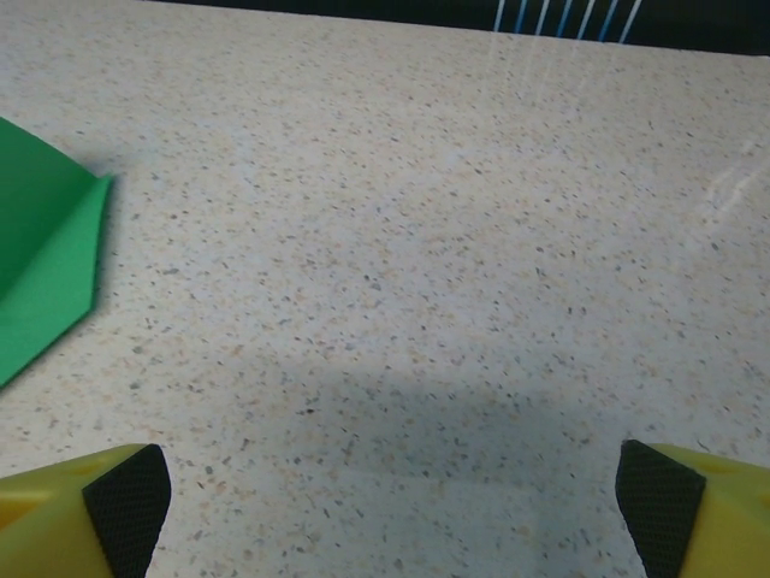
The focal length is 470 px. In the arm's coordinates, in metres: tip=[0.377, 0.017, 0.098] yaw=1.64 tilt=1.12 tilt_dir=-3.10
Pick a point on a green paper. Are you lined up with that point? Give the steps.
Green paper: at (52, 199)
Spot straight below the gripper: (380, 549)
Error right in the picture ≈ -0.168 m
Error up in the picture ≈ 0.154 m
Picture right, in the arm's axes = (cos(yaw), sin(yaw)) = (cos(1.64), sin(1.64)) = (-0.069, 0.998)
Picture up, in the arm's axes = (-sin(yaw), cos(yaw)) = (-0.998, -0.069)
Move = error right × picture right + error up × picture up = -0.168 × (-0.069, 0.998) + 0.154 × (-0.998, -0.069) = (-0.142, -0.178) m
Goal = tip + move = (0.377, 0.017) + (-0.142, -0.178) = (0.235, -0.161) m
Distance to move = √((-0.142)² + (-0.178)²) = 0.228 m
Lined up (within 0.02 m)? 0.228 ≥ 0.02, so no
